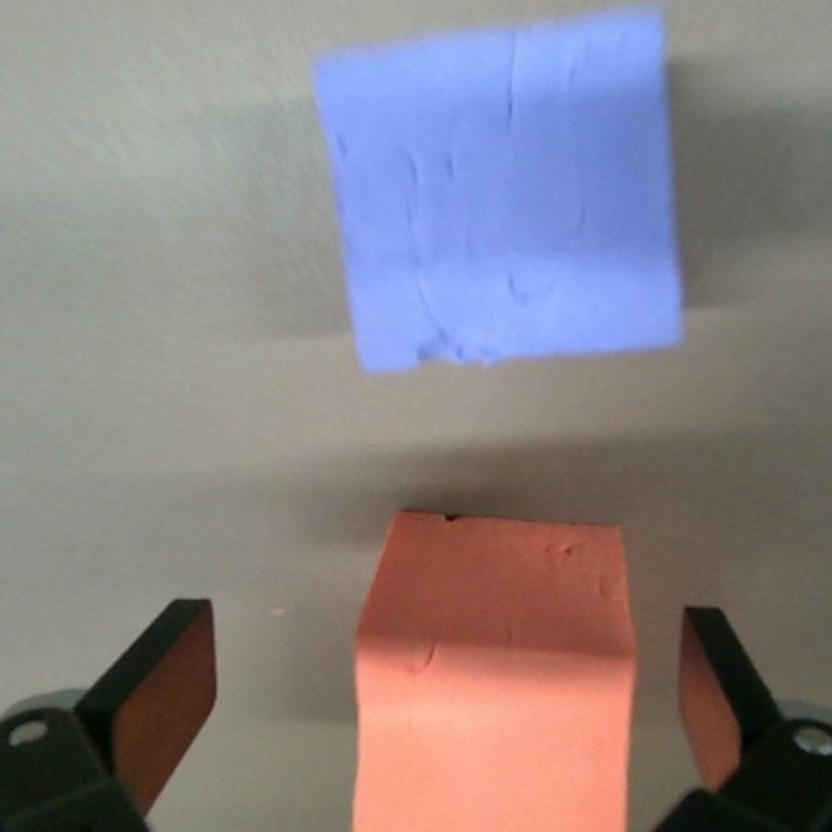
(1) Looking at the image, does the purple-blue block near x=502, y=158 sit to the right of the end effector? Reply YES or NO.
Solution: YES.
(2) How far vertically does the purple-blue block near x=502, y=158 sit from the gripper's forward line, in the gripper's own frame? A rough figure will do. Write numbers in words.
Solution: Ten centimetres up.
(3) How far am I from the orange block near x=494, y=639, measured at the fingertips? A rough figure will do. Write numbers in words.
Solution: One centimetre.
